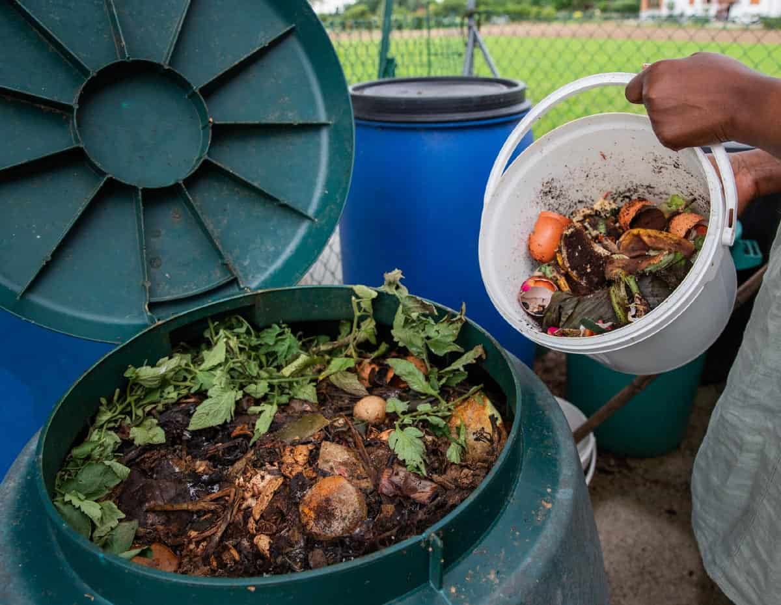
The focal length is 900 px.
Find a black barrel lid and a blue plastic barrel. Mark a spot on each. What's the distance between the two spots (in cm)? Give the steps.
Black barrel lid: pixel (437, 99), depth ≈ 215.8 cm
Blue plastic barrel: pixel (429, 187), depth ≈ 223.1 cm
Difference across the image ≈ 20.3 cm
Depth difference = 223.1 - 215.8 = 7.3 cm
Distance = √(difference across the image² + depth difference²) = √(20.3² + 7.3²) = 21.6 cm
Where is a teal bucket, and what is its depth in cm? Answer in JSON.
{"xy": [643, 409], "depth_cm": 237.0}
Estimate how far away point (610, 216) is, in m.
1.70
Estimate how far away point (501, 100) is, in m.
2.19
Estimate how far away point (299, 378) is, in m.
1.69
